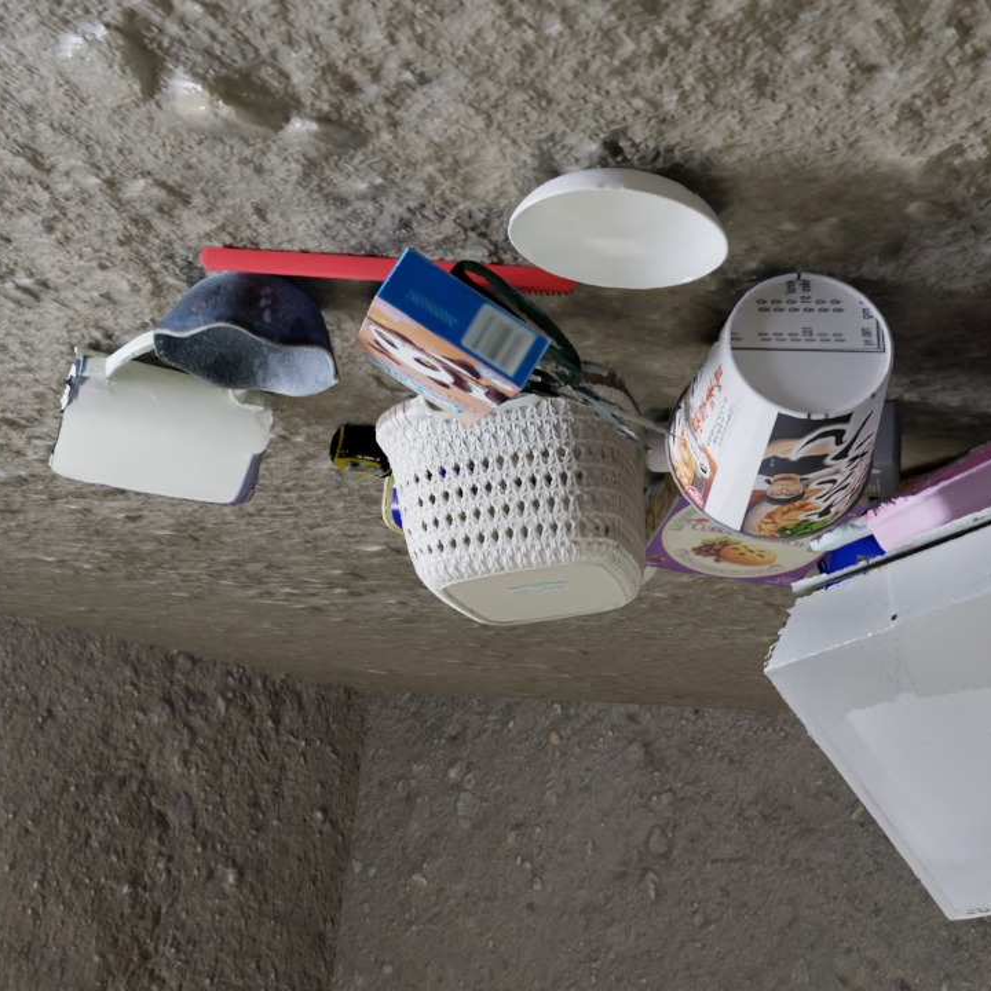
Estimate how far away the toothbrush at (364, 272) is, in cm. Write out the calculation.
Edges: (199, 256), (577, 284)
Real span across the view: about 21.2 cm
Span in the image = sqrt((577 - 199)^2 + (284 - 256)^2) = 379 px
Focal length: about 1260 px
Depth = focal length * real span / span in the image = 1260 * 21.2 / 379 = 70.5 cm
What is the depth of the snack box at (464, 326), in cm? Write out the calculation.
Edges: (374, 297), (520, 393)
Real span across the view: about 9.6 cm
Span in the image = sqrt((520 - 374)^2 + (393 - 297)^2) = 175 px
Depth = focal length * real span / span in the image = 1260 * 9.6 / 175 = 69.1 cm
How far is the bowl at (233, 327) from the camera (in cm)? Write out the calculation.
Edges: (152, 330), (333, 354)
Real span across the view: about 10.9 cm
Span in the image = sqrt((333 - 152)^2 + (354 - 330)^2) = 183 px
Depth = focal length * real span / span in the image = 1260 * 10.9 / 183 = 75.0 cm
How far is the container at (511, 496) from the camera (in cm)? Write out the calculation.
Edges: (388, 505), (644, 505)
Real span across the view: about 18.7 cm
Span in the image = 644 - 388 = 256 px
Depth = focal length * real span / span in the image = 1260 * 18.7 / 256 = 92.0 cm
